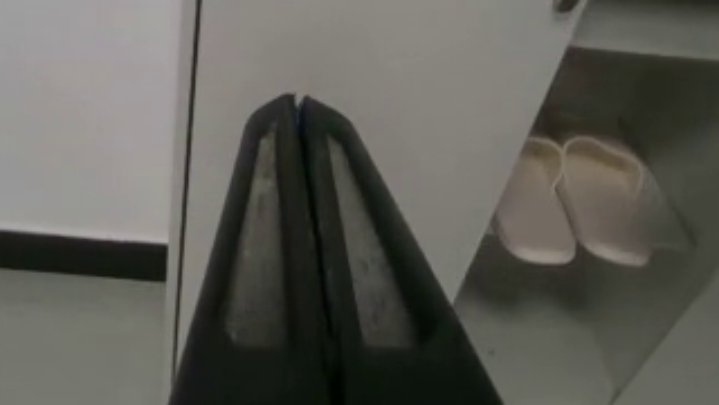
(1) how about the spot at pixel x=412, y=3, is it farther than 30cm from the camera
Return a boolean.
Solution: True
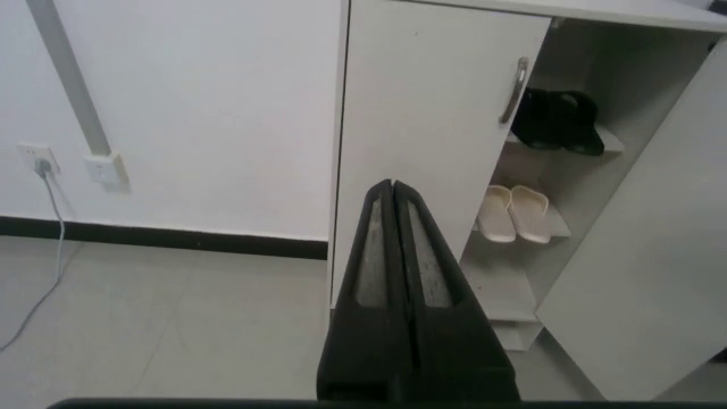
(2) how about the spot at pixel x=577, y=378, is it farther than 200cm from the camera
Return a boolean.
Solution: False
